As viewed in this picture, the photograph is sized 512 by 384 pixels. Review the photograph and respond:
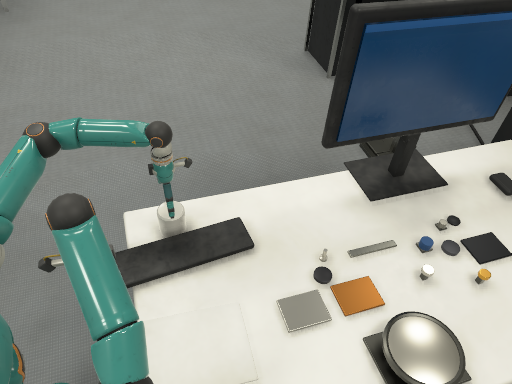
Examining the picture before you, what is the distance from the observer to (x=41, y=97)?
10.185ft

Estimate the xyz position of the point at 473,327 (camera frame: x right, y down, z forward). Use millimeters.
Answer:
(610, 380, 1136)

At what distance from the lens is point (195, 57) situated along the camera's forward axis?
12.096ft

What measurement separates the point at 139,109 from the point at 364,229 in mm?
2235

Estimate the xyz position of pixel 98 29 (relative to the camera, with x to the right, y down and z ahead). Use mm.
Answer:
(-1548, -1597, 3980)

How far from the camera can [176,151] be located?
8.999 ft

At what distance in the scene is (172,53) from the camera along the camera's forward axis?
371.6 centimetres

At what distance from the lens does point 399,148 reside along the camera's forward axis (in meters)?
1.482

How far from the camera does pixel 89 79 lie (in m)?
3.324

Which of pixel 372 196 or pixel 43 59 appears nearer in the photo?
pixel 372 196

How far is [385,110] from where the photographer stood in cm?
127.7

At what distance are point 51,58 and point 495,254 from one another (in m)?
3.653

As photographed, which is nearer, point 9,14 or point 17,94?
point 17,94

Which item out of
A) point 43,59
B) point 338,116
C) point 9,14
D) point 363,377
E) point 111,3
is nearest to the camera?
point 363,377

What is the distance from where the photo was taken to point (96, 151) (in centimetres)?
269.8

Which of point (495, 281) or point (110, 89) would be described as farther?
point (110, 89)

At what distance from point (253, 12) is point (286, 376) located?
4.254m

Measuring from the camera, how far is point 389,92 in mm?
1229

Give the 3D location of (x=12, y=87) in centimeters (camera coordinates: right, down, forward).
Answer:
(-191.2, -82.1, 317.9)

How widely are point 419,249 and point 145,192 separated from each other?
166.7 centimetres

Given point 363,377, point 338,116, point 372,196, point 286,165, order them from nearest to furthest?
point 363,377 → point 338,116 → point 372,196 → point 286,165

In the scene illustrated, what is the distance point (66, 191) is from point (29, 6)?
2966 mm

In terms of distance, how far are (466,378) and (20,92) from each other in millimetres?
3400
